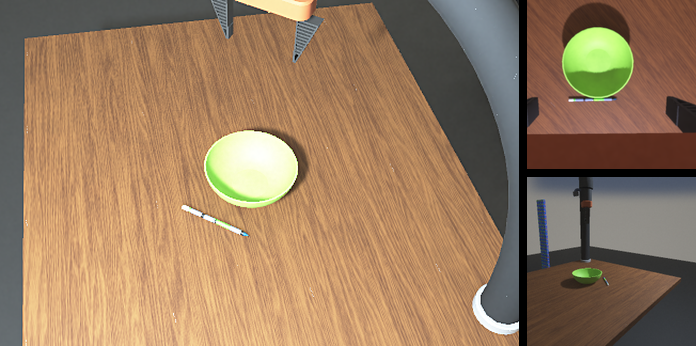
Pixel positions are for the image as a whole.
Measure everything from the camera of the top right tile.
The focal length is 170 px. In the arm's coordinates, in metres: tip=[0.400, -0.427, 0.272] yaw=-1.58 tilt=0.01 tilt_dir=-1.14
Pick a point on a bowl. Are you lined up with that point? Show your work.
Bowl: at (598, 62)
Going straight down, the gripper lands at: (601, 61)
Offset right in the image ≈ -0.009 m
Offset up in the image ≈ -0.002 m
Image right, in the arm's axes = (cos(yaw), sin(yaw)) = (cos(-1.58), sin(-1.58)) = (-0.009, -1.000)
Image up, in the arm's axes = (-sin(yaw), cos(yaw)) = (1.000, -0.009)
Move = offset right × image right + offset up × image up = -0.009 × (-0.009, -1.000) + (-0.002) × (1.000, -0.009) = (-0.002, 0.009) m
Goal = tip + move = (0.400, -0.427) + (-0.002, 0.009) = (0.398, -0.418) m
Length of the move = √((-0.002)² + 0.009²) = 0.009 m
Lined up (within 0.02 m)? 0.009 < 0.02, so yes
